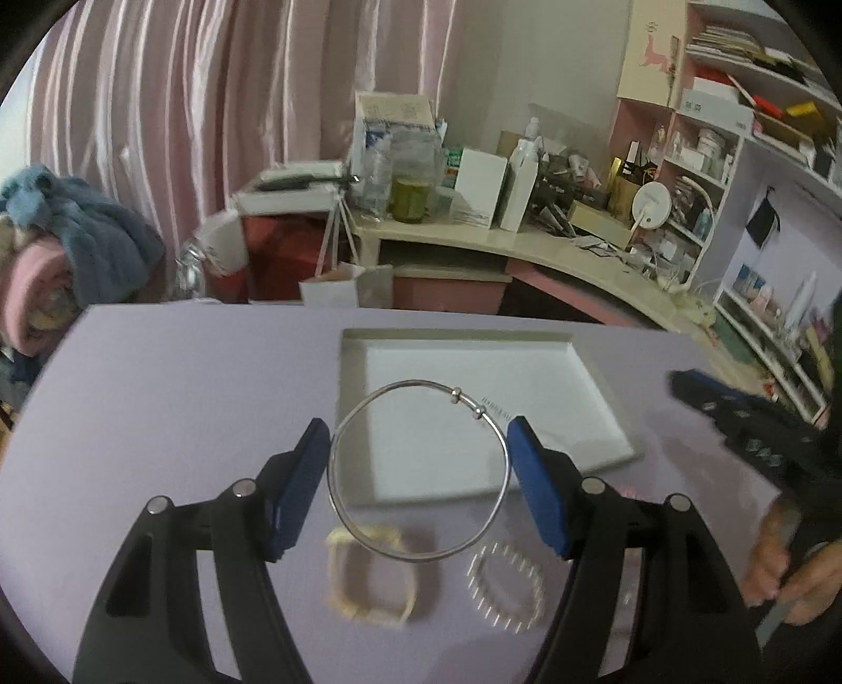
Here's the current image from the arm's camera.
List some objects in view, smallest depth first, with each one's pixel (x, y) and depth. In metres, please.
1. white box: [411, 444], 0.278 m
2. white paper bag: [346, 285], 0.613 m
3. white box: [377, 114], 0.629 m
4. green jar: [409, 196], 0.655 m
5. white box: [481, 178], 0.689 m
6. white box: [514, 205], 0.750 m
7. white bottle: [530, 153], 0.814 m
8. white bottle: [518, 156], 0.836 m
9. white bottle: [532, 131], 0.855 m

